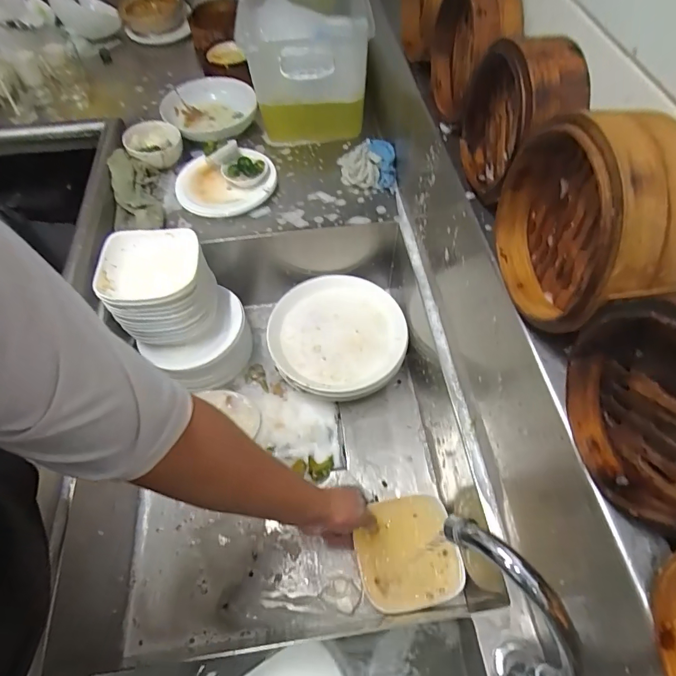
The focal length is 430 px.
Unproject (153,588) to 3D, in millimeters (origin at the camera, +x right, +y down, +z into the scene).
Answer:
(-283, 384, 652)

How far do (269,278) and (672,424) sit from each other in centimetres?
73.0

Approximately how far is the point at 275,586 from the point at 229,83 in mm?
1074

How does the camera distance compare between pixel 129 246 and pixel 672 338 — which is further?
pixel 129 246

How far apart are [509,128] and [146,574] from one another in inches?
30.93

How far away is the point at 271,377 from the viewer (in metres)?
0.840

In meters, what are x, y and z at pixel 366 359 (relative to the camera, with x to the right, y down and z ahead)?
(0.053, 0.039, 0.783)

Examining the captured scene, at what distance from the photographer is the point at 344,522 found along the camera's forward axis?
557 millimetres

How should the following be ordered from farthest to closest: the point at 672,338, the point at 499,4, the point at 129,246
the point at 129,246, the point at 499,4, the point at 672,338

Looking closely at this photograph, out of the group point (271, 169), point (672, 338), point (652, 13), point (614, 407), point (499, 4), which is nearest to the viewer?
point (672, 338)

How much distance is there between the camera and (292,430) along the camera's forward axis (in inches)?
30.39

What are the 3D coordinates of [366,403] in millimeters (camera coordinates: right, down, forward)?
(54, 124, 812)

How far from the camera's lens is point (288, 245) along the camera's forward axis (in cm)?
82.2

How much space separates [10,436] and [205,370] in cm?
48.4

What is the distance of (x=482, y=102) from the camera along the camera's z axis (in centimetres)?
52.1

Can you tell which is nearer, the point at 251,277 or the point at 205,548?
the point at 205,548

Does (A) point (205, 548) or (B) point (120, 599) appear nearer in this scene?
(B) point (120, 599)

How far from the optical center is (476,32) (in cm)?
45.7

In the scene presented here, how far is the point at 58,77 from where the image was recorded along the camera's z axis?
1047 millimetres

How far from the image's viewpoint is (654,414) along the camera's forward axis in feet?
0.950

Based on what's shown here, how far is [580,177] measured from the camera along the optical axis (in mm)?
341

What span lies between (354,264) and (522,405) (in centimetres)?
41.7

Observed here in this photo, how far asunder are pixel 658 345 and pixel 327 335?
0.589 metres
